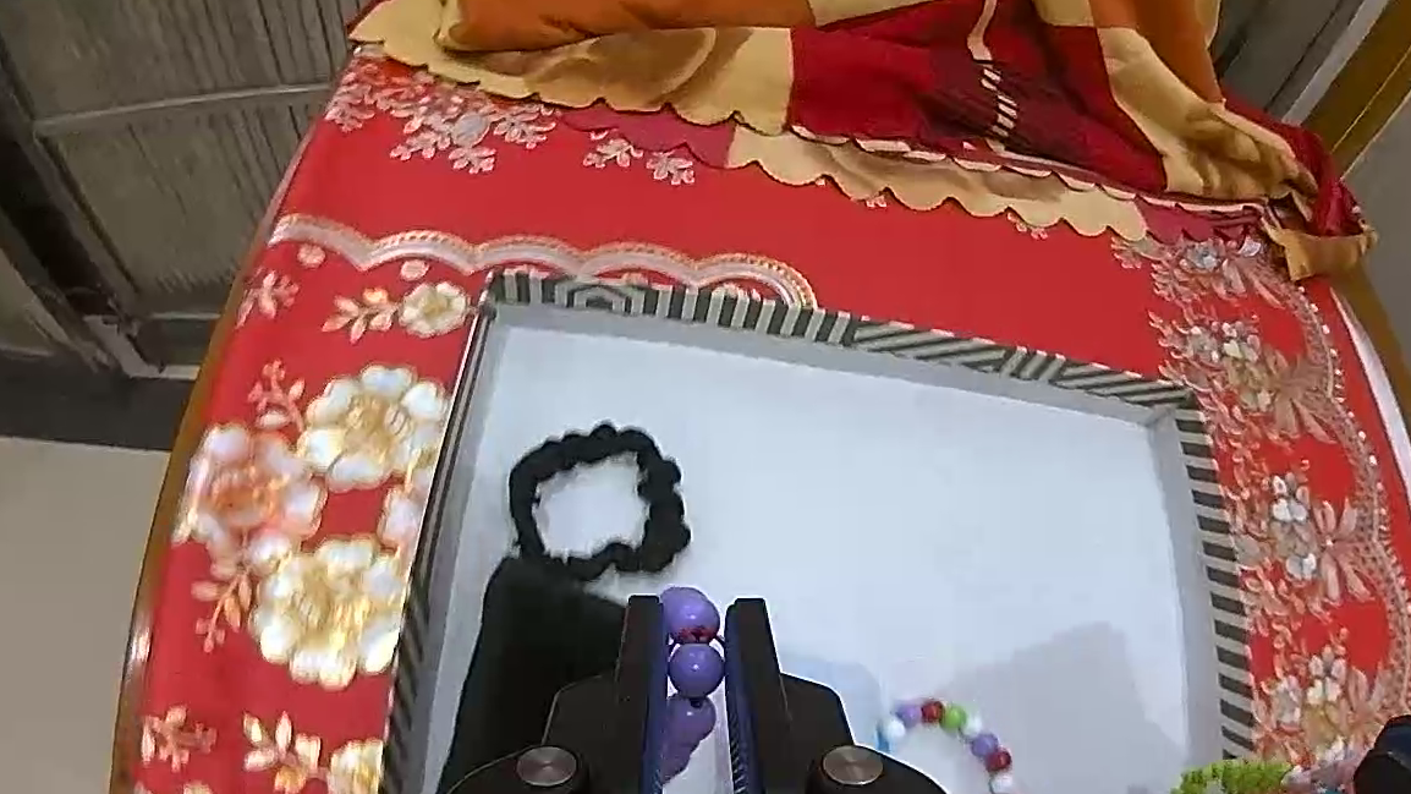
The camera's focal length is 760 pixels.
To fit around the black scrunchie, the fingers should spread 62 millimetres.
